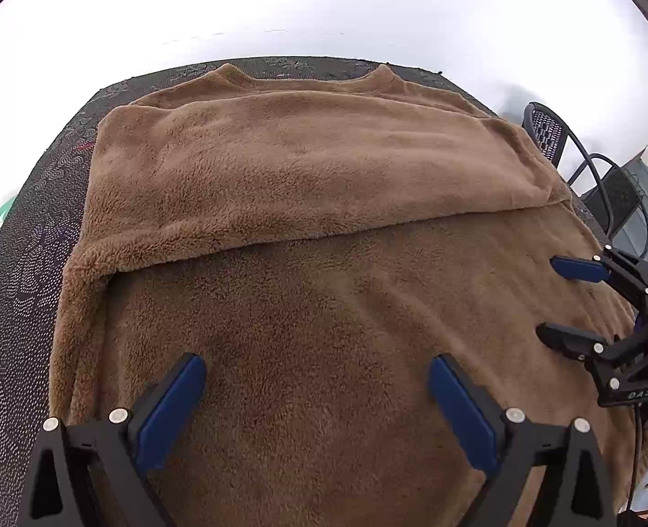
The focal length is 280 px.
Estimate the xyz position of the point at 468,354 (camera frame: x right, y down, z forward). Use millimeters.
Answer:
(74, 45, 124)

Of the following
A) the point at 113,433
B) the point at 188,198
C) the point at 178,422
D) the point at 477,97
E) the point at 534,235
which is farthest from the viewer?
the point at 477,97

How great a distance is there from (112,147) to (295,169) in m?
0.158

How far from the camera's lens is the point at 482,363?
0.123 metres

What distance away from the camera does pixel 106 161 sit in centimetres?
15.4

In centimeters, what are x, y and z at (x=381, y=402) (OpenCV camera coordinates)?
(2.5, 5.9, 10.7)

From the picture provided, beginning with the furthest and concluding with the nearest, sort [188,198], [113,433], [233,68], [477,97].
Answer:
[477,97] → [233,68] → [188,198] → [113,433]

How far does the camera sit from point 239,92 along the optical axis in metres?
0.264

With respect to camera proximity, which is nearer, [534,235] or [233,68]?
[534,235]

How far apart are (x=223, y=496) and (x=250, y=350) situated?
0.215 feet

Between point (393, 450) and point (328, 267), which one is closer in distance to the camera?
point (393, 450)

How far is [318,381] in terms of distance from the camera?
11.0 cm

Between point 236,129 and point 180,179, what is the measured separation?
62 millimetres

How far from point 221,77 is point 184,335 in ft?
0.964

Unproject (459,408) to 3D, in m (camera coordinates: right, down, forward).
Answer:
(0.047, 0.049, 0.078)

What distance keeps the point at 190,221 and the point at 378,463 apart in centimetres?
14.1

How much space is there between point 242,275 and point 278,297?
22 millimetres

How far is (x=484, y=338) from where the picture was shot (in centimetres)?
13.3

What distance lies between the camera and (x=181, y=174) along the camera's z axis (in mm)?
145

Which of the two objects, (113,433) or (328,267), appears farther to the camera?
(328,267)

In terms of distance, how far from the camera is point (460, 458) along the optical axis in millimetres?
94

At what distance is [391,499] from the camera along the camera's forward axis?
0.272 ft

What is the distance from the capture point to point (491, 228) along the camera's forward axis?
0.188 m
